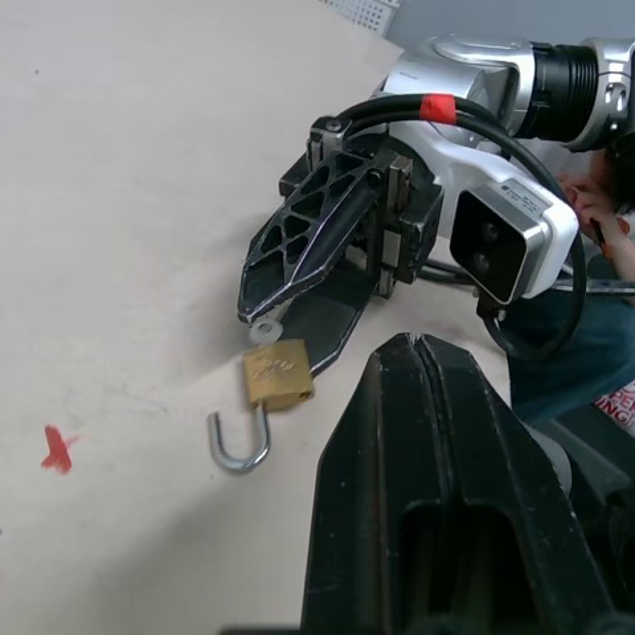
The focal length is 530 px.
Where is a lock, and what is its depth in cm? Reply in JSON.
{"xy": [278, 373], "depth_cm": 20.1}
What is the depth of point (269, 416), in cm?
20.3
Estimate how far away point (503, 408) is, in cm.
7.2
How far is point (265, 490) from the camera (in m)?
0.18
